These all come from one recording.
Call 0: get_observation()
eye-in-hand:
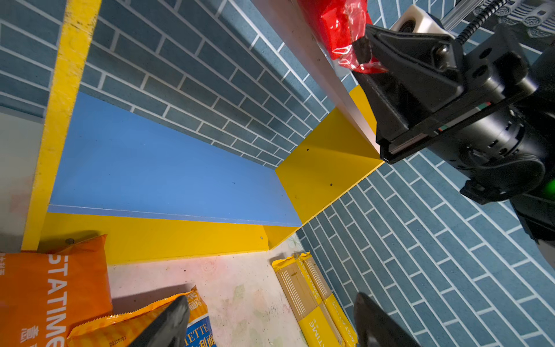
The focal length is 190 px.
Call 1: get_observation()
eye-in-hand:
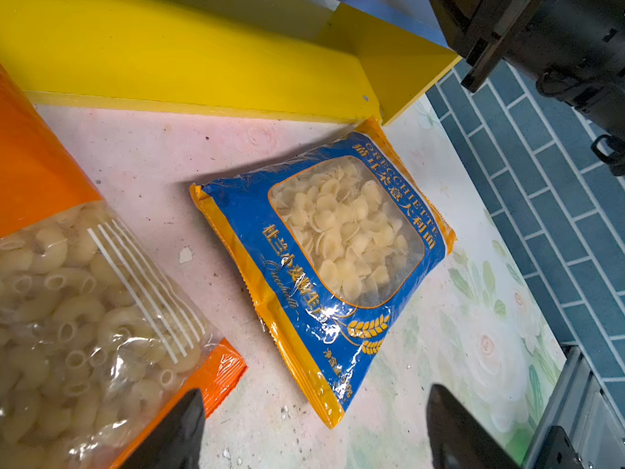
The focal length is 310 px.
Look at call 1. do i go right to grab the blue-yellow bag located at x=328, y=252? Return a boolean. true
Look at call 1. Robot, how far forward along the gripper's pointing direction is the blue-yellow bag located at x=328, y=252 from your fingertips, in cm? 15.1 cm
